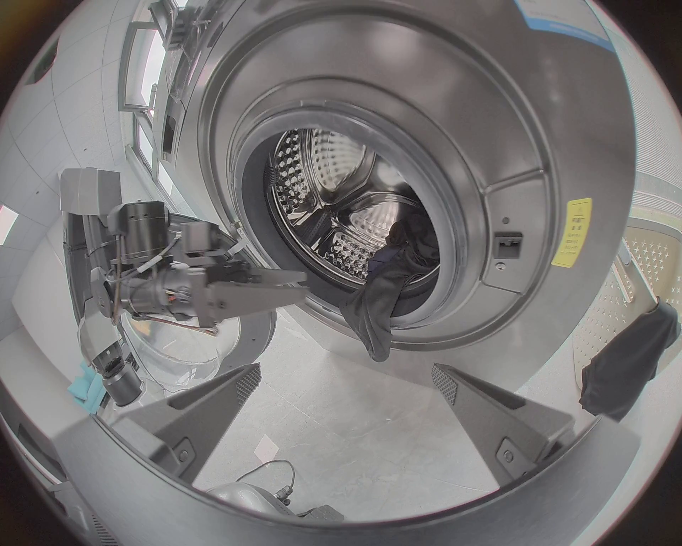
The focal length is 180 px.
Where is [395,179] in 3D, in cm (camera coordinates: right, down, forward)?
(12.2, -21.3, 38.3)

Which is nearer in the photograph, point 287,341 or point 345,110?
point 345,110

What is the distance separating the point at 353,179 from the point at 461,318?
40.1 cm

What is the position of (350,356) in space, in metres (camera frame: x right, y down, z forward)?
(0.029, 0.258, 0.546)

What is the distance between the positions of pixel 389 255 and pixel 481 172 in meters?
0.307

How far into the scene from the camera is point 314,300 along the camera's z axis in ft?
1.180

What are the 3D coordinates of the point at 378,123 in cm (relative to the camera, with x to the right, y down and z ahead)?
(2.4, -9.5, 9.7)

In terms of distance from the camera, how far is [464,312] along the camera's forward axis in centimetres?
18.5

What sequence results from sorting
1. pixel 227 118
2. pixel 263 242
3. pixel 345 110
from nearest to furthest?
pixel 345 110 < pixel 227 118 < pixel 263 242

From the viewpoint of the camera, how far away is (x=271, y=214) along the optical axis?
1.064ft

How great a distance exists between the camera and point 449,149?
91 millimetres

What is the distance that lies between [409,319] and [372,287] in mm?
91

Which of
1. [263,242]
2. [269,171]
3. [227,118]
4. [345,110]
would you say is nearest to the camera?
[345,110]

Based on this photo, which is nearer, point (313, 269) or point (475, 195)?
point (475, 195)

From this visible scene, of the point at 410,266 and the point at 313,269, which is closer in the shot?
the point at 410,266

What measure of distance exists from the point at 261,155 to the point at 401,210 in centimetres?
35.2

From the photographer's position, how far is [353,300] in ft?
1.082

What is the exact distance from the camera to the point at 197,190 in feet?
0.921

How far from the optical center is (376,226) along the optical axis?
524 mm

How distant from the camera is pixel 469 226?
0.386ft

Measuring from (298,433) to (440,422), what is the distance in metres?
0.421

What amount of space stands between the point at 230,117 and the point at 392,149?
0.588 feet

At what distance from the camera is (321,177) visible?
50.3 centimetres
